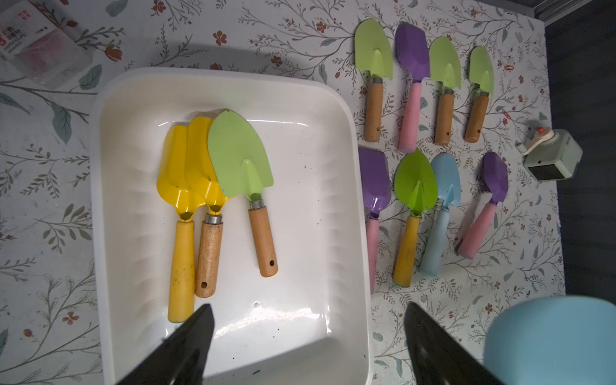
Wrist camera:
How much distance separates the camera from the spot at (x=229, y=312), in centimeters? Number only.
26.1

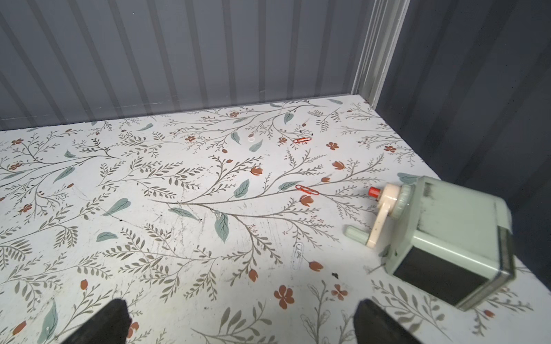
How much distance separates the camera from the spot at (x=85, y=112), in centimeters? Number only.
40.4

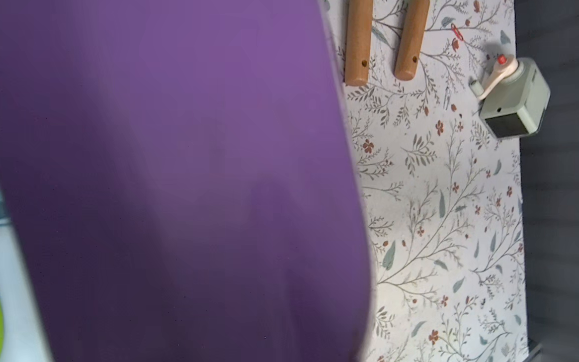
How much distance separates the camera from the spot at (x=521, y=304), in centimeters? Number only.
54.0

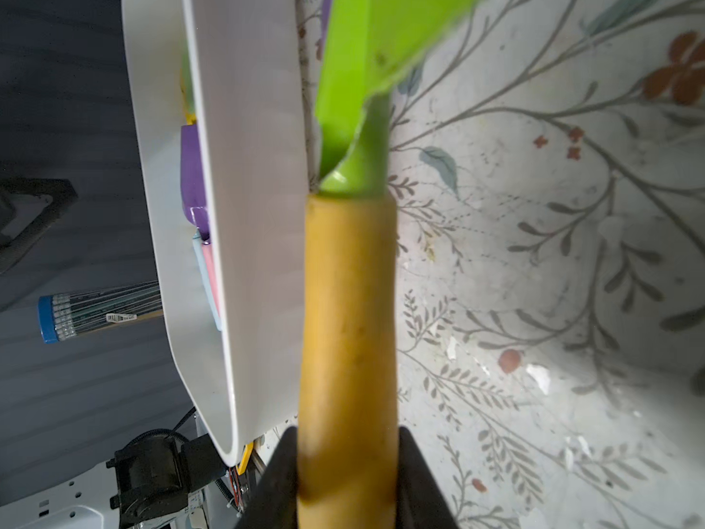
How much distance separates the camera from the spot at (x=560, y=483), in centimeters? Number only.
11.5

